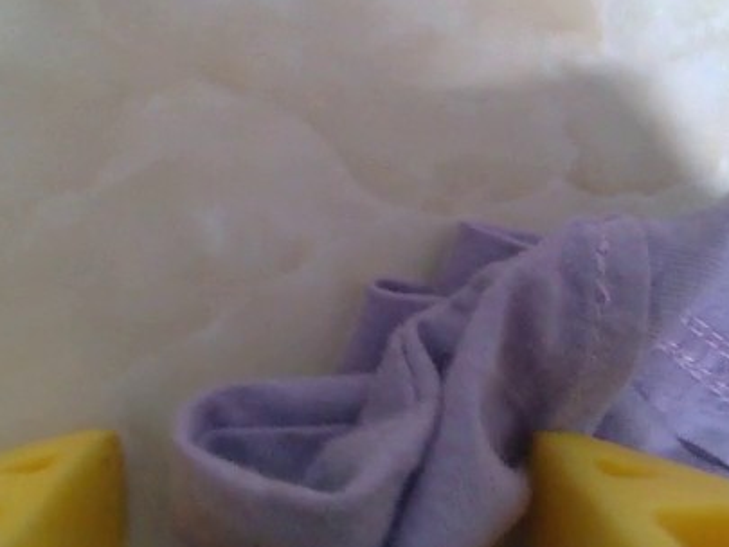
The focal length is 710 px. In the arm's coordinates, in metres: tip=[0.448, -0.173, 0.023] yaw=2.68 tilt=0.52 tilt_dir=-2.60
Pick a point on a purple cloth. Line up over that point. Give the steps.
Purple cloth: at (337, 501)
Where the gripper would land: (325, 464)
Offset right in the image ≈ -0.004 m
Offset up in the image ≈ 0.004 m
Image right, in the arm's axes = (cos(yaw), sin(yaw)) = (cos(2.68), sin(2.68)) = (-0.895, 0.445)
Image up, in the arm's axes = (-sin(yaw), cos(yaw)) = (-0.445, -0.895)
Move = offset right × image right + offset up × image up = -0.004 × (-0.895, 0.445) + 0.004 × (-0.445, -0.895) = (0.002, -0.005) m
Target = tip + move = (0.448, -0.173) + (0.002, -0.005) = (0.450, -0.178) m
Length of the move = √(0.002² + (-0.005)²) = 0.005 m
Already lined up (within 0.02 m)? 0.005 < 0.02, so yes
